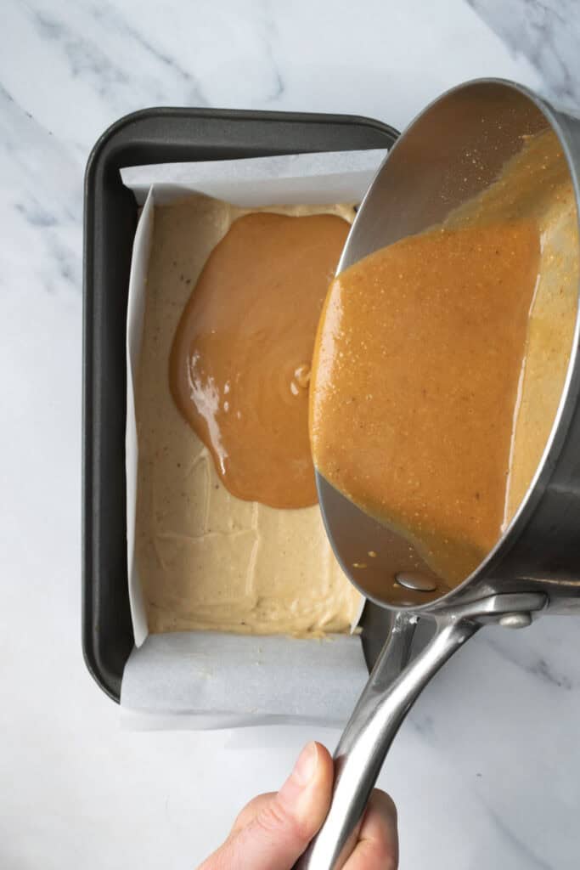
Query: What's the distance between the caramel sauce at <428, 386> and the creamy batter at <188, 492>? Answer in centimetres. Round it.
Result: About 14 centimetres, straight-line.
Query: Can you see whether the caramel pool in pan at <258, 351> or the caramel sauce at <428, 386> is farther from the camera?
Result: The caramel pool in pan, I'd say.
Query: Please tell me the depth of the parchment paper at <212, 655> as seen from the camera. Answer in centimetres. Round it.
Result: About 53 centimetres from the camera.
